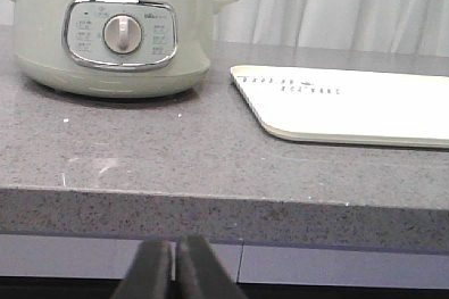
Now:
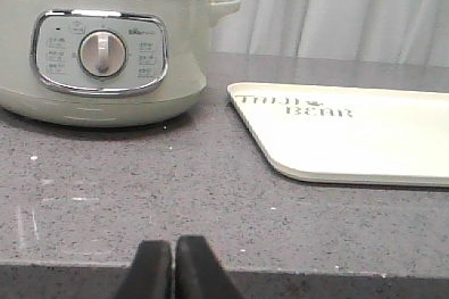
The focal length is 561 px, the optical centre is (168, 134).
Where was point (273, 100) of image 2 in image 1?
[270, 80]
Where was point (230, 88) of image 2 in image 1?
[232, 69]
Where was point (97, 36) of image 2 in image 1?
[118, 20]
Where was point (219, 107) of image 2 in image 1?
[223, 85]
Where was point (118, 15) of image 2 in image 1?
[136, 2]
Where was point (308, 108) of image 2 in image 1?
[301, 87]
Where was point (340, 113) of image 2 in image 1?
[329, 91]
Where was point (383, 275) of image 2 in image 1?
[346, 204]
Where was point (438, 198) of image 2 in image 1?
[403, 154]
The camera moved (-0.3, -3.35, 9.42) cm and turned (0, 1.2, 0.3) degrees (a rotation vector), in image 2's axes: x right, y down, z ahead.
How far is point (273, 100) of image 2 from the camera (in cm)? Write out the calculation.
Match in image 1: (270, 80)
Lens distortion: small
Without the rotation = (270, 80) rotated by (0, -1.2, -0.3) degrees = (258, 80)
Disparity in y = 80 - 100 = -20 px
Pixels from centre = 80 - 134 = -54 px
Depth = (focal length * move down - pixels from centre * move ahead) / disparity = (561 * (-3.35) - (-54) * 9.42) / (-20) = (-1879.35 - (-508.68)) / (-20) = -1370.67 / (-20) = 68.5 cm
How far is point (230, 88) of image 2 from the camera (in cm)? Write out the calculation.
Match in image 1: (232, 69)
Lens distortion: small
Without the rotation = (232, 69) rotated by (0, -1.2, -0.3) degrees = (220, 69)
Disparity in y = 69 - 88 = -19 px
Pixels from centre = 69 - 134 = -65 px
Depth = (focal length * move down - pixels from centre * move ahead) / disparity = (561 * (-3.35) - (-65) * 9.42) / (-19) = (-1879.35 - (-612.3)) / (-19) = -1267.05 / (-19) = 66.7 cm
